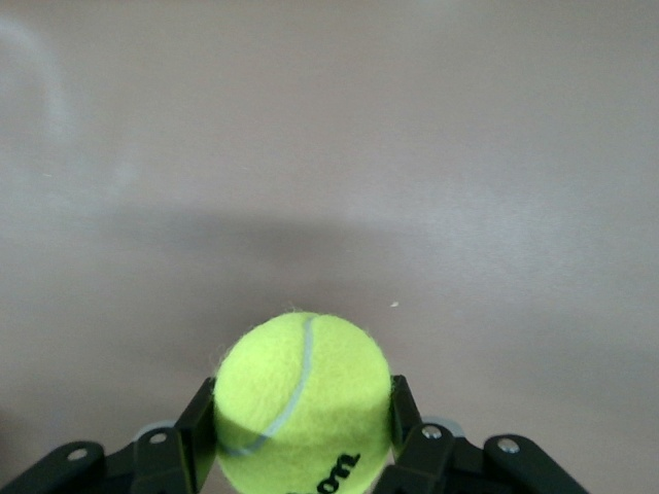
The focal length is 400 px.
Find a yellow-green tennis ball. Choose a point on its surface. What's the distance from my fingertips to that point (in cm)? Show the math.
Where the fingertips would meet: pixel (305, 393), depth: about 16.4 cm
Yellow-green tennis ball: pixel (303, 385), depth: about 12.8 cm
Ahead = object depth - fingertip depth = 12.8 - 16.4 = -3.6 cm
Right of the fingertips: about 0.2 cm
Down from the fingertips: about -1.6 cm
Straight-line distance = sqrt(ahead^2 + right^2 + down^2) = sqrt((-3.6)^2 + 0.2^2 + (-1.6)^2) = 3.9 cm
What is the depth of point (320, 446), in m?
0.123
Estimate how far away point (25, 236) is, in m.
0.376
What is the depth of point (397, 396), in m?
0.137
